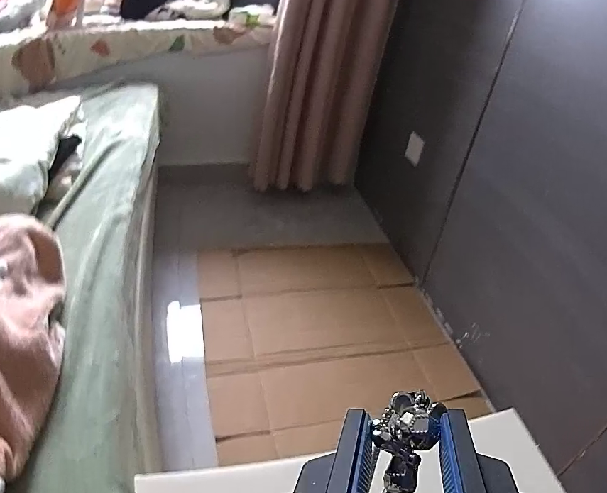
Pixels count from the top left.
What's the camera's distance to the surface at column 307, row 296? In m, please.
~1.28 m
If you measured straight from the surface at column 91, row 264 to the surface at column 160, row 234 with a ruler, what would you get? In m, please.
~0.87 m
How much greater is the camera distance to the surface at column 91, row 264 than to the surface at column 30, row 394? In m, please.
~0.22 m
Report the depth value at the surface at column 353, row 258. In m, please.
~1.46 m
